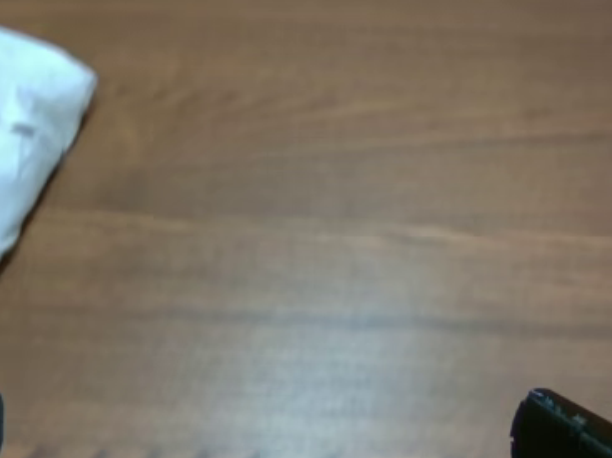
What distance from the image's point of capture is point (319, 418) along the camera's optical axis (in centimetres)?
34.9

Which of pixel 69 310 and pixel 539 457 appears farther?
pixel 69 310

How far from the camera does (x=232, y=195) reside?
0.410 meters

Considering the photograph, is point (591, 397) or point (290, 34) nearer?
point (591, 397)

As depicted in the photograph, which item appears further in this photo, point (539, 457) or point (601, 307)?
point (601, 307)

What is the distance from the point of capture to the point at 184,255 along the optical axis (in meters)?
0.383

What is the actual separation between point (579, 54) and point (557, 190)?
164mm

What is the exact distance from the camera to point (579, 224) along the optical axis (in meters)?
0.444

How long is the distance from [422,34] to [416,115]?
99 millimetres

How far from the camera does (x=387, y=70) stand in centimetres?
48.9

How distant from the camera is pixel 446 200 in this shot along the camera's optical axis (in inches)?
17.15

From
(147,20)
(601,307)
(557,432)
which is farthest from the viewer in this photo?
(147,20)

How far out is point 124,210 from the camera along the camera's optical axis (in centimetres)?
39.1

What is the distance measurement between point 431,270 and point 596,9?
359mm

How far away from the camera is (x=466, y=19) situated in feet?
1.744

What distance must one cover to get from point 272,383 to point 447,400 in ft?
0.381

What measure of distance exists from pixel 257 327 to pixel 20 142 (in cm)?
20.2

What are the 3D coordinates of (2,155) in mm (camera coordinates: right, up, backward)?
(-198, 48, -336)

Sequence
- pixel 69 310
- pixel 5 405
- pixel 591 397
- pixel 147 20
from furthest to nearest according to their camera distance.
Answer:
pixel 147 20 > pixel 591 397 > pixel 69 310 > pixel 5 405

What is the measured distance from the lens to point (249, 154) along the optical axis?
1.406ft

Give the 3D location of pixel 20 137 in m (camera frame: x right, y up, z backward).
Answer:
(-0.191, 0.061, -0.345)

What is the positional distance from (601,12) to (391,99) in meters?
0.261

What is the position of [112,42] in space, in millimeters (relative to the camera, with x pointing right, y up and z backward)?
(-171, 165, -461)
